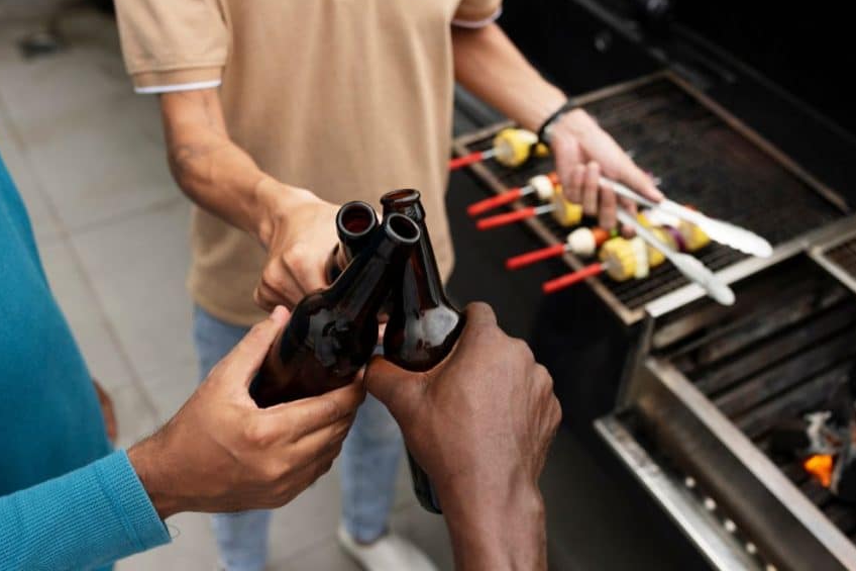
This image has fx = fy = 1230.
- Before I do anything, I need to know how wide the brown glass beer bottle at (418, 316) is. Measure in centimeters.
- about 5.0 cm
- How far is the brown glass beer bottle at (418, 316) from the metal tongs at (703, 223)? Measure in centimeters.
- about 38.4 cm
